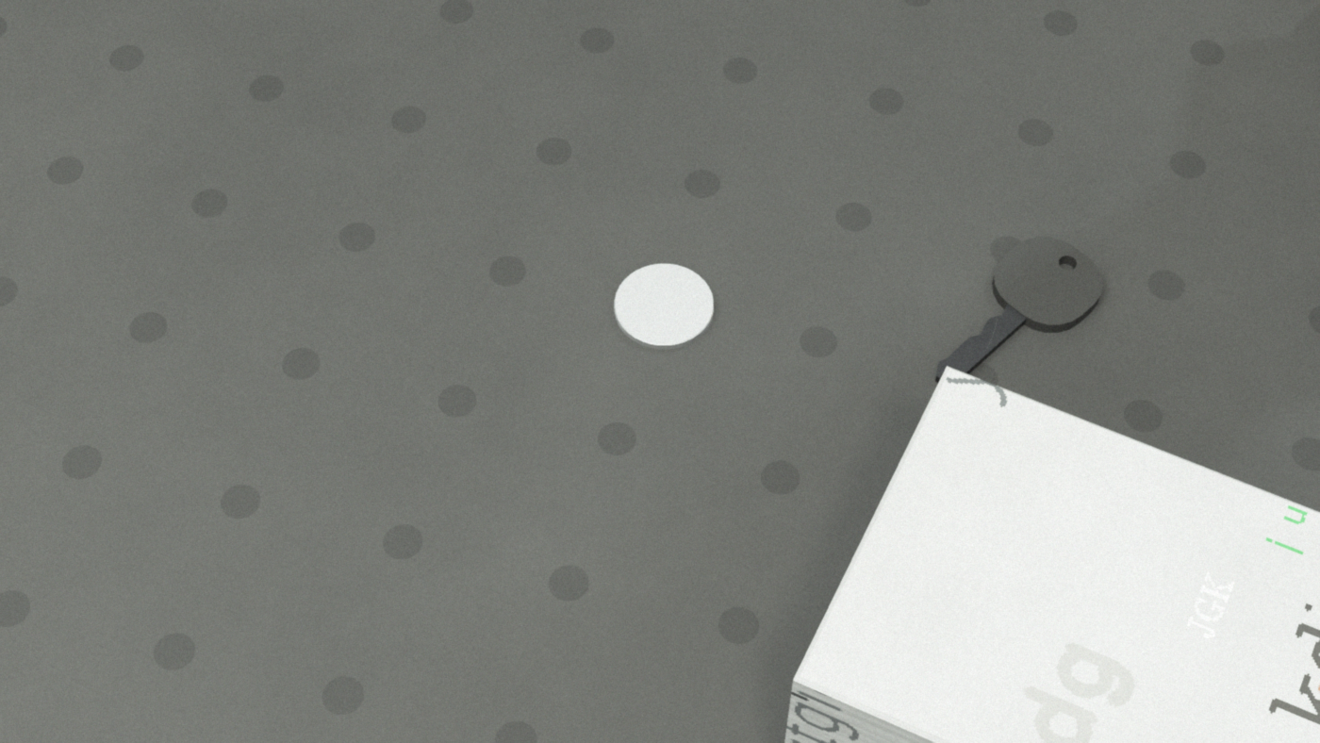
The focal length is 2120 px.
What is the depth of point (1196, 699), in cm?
33.9
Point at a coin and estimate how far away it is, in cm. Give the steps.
Location: (664, 306)
Edge pixels: (614, 306), (713, 306)
Span in the image = 713 - 614 = 99 px
Actual span ≈ 2.2 cm
Distance = focal length * actual span / span in the image = 2120 * 2.2 / 99 = 47.1 cm
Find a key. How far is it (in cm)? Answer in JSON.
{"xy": [1032, 297], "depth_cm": 46.2}
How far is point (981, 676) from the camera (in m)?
0.34
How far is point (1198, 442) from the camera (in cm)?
44.6
